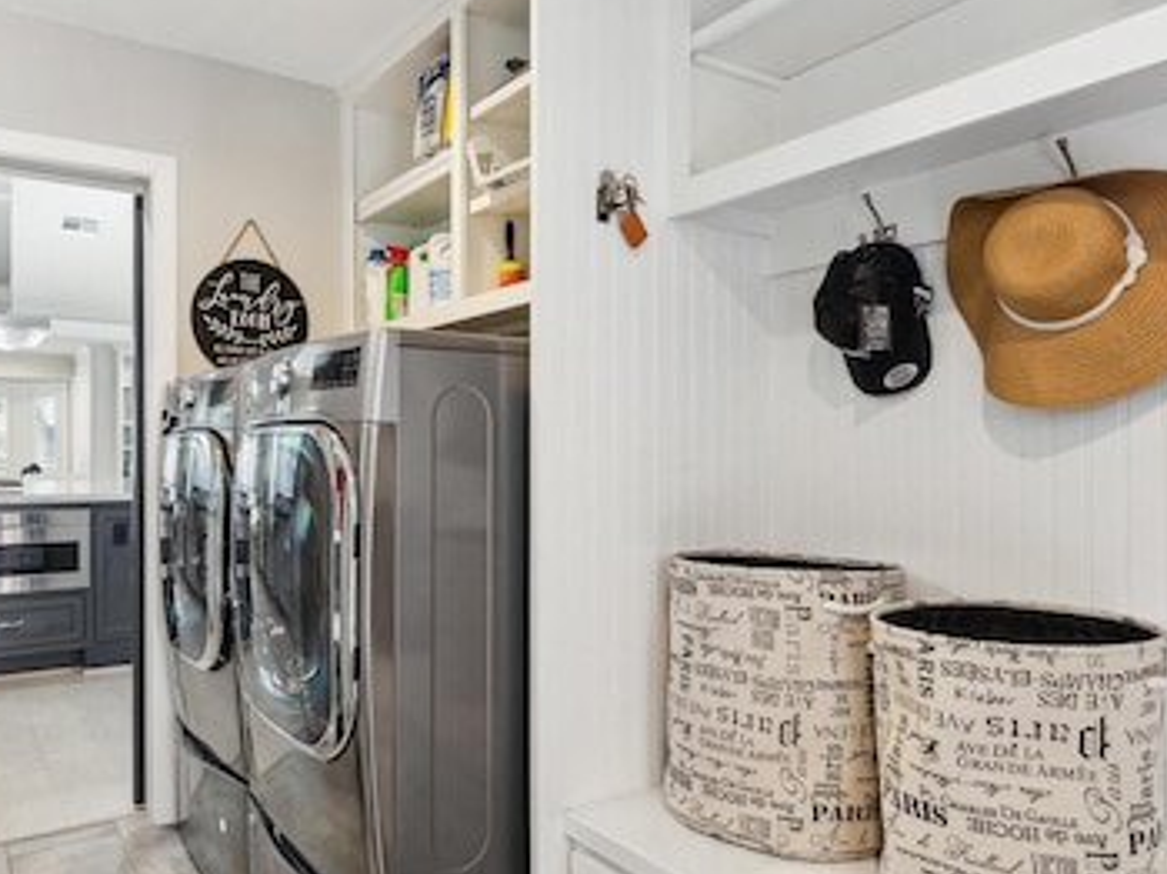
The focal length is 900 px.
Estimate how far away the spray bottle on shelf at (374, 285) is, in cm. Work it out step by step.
Opposite edges: (376, 244), (373, 326)
Actual span ≈ 26.8 cm
Span in pixels = √((376 - 373)² + (326 - 244)²) = 82 px
Distance = focal length × actual span / span in pixels = 900 × 26.8 / 82 = 294.1 cm
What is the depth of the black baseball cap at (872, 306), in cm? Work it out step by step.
Opposite edges: (874, 235), (874, 396)
Actual span ≈ 30.4 cm
Span in pixels = 396 - 235 = 161 px
Distance = focal length × actual span / span in pixels = 900 × 30.4 / 161 = 169.9 cm
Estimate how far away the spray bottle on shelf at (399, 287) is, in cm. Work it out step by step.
Opposite edges: (398, 244), (397, 319)
Actual span ≈ 23.8 cm
Span in pixels = √((398 - 397)² + (319 - 244)²) = 75 px
Distance = focal length × actual span / span in pixels = 900 × 23.8 / 75 = 285.6 cm
